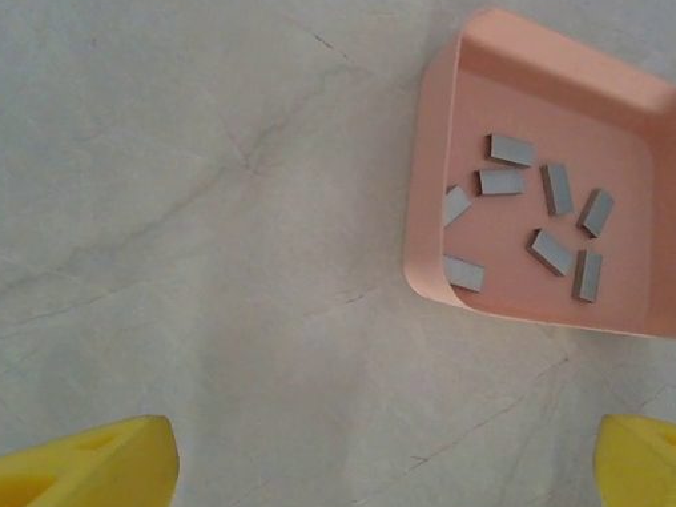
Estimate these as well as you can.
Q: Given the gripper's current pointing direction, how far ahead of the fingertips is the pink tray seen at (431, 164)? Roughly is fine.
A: Roughly 14 cm
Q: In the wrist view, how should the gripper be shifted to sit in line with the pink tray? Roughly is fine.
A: 2 cm to the right, 1 cm up
